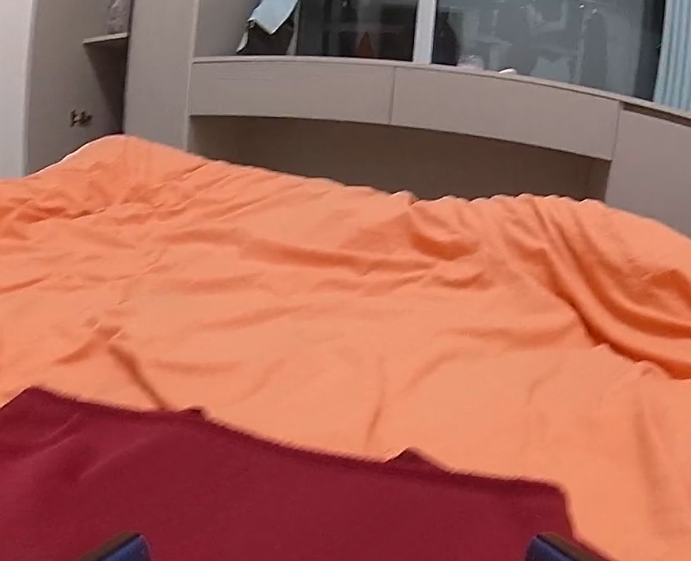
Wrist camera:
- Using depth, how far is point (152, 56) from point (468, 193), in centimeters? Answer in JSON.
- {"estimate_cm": 115.3}
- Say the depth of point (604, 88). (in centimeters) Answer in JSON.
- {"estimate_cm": 224.3}
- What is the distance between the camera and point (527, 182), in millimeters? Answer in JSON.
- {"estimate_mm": 1751}
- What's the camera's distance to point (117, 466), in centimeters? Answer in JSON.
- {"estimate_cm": 32.5}
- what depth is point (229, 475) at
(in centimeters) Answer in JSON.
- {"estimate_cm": 32.2}
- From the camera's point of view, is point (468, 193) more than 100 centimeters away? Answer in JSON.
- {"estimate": true}
